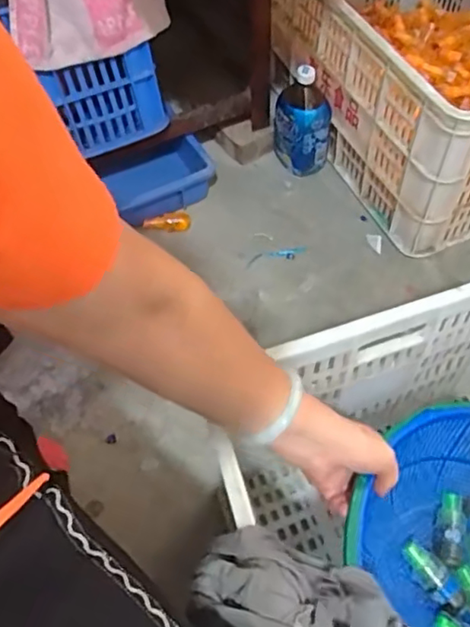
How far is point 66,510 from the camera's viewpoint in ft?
1.310

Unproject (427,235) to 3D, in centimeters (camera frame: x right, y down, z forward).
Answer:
(32.7, -13.4, 94.4)

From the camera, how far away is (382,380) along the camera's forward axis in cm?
68.7

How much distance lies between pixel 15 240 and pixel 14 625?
233 mm

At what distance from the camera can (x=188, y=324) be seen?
411 millimetres

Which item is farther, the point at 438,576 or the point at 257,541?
the point at 438,576

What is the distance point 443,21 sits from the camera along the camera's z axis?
105.5cm

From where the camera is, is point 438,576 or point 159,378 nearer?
point 159,378

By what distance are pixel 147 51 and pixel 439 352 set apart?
61.1 centimetres

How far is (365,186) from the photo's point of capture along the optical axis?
3.353 ft

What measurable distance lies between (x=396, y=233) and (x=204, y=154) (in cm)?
36.1

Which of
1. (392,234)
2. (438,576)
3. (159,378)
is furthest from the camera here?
(392,234)

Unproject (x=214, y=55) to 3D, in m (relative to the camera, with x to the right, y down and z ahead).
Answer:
(-0.042, -0.580, 1.262)

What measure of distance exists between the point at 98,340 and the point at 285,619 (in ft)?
0.746

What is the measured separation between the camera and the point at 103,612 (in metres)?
0.359

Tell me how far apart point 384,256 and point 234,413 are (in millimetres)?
611

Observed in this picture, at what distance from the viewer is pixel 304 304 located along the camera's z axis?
3.131 feet

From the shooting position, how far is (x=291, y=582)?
0.433m

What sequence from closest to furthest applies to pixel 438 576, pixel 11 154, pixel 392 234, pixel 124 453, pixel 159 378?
pixel 11 154, pixel 159 378, pixel 438 576, pixel 124 453, pixel 392 234

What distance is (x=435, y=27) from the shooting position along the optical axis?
3.423 ft

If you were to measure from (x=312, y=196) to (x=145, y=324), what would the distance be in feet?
2.491

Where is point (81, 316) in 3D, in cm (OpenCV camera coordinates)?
(-8.3, 0.0, 33.3)

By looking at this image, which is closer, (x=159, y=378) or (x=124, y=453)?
(x=159, y=378)
